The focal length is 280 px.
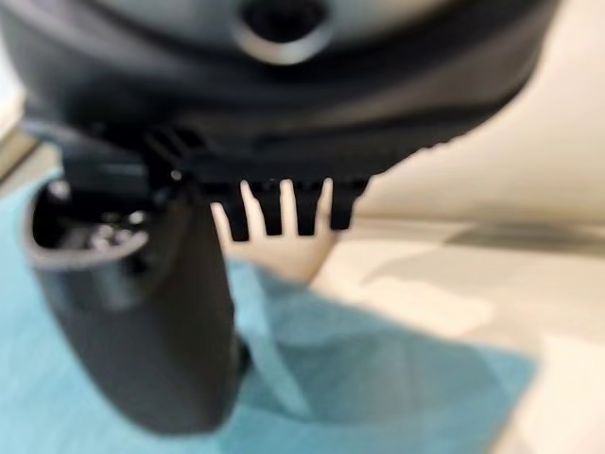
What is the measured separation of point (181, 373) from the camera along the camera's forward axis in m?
0.075

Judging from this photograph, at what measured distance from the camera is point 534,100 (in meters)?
0.140

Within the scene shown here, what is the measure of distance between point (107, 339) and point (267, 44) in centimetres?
6.5

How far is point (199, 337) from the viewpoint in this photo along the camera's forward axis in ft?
0.248

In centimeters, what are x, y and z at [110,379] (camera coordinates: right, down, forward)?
(-4.7, 3.5, 7.0)

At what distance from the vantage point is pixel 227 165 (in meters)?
0.067

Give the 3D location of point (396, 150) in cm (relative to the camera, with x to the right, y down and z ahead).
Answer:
(2.2, -2.0, 6.5)

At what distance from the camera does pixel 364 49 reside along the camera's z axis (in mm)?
45

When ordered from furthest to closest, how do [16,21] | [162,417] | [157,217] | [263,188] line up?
[263,188]
[162,417]
[157,217]
[16,21]

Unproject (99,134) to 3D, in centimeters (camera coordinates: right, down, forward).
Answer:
(-3.7, -1.9, 5.3)

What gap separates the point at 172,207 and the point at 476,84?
0.065m

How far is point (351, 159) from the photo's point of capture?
0.223 ft

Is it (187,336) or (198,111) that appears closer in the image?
(198,111)

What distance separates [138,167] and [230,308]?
0.053 m

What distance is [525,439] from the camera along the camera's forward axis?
0.139 metres

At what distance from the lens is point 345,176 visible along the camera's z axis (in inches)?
2.95

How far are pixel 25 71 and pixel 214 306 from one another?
61 millimetres

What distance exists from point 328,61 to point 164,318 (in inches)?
2.39

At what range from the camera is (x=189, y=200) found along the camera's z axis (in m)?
0.068

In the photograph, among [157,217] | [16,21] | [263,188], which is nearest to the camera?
[16,21]

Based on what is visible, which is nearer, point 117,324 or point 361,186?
point 117,324

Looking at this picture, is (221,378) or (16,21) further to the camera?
(221,378)

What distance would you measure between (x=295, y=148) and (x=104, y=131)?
0.119 ft
